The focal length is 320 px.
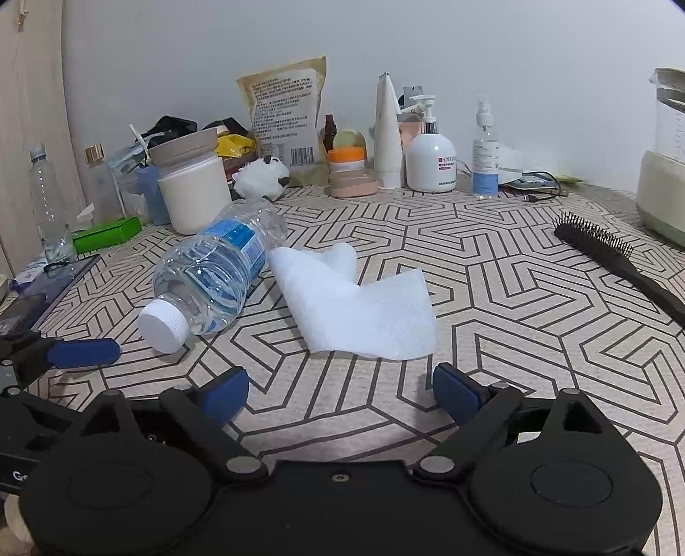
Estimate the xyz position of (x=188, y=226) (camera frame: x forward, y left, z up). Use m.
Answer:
(0.408, 0.209, 0.073)

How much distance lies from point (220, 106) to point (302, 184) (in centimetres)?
34.2

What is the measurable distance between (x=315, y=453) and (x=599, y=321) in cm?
20.2

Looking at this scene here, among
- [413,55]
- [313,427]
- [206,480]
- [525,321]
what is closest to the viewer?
[206,480]

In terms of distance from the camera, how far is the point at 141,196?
49.8 cm

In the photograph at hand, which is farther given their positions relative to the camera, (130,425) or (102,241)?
(102,241)

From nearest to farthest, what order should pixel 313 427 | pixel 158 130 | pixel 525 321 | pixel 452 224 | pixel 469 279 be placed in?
pixel 313 427 → pixel 525 321 → pixel 469 279 → pixel 452 224 → pixel 158 130

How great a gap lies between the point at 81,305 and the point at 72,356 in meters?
0.171

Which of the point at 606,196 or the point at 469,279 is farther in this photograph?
the point at 606,196

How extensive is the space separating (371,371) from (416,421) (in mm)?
40

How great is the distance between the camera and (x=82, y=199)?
866 mm

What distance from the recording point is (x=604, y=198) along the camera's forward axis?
1.353ft

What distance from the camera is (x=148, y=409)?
79mm

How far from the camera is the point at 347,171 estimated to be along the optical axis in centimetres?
50.6

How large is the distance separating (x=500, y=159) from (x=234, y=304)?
0.397m

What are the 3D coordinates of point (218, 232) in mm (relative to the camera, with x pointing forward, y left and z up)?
(222, 89, 33)

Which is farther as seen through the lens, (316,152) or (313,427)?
(316,152)

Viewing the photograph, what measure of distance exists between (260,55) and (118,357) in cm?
67.0

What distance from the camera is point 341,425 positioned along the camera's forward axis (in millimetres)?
142

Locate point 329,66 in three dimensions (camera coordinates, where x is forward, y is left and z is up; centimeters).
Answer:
(56.2, 2.5, 42.9)

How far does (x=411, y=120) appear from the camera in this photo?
0.468 metres

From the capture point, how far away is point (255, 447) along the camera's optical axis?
13.3cm

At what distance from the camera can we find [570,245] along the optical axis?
275mm
